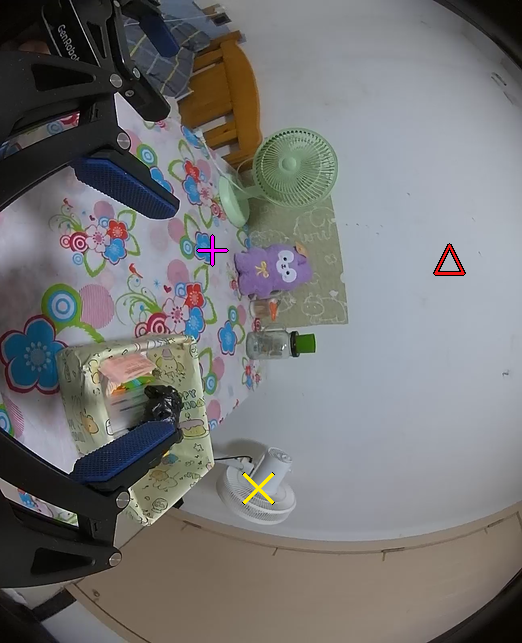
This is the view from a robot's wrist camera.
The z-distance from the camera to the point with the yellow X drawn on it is 68.9 centimetres.
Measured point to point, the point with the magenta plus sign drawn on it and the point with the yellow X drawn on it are 74.9 centimetres apart.
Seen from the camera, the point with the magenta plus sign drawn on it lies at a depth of 56.6 centimetres.
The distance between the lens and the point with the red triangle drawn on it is 55.7 centimetres.
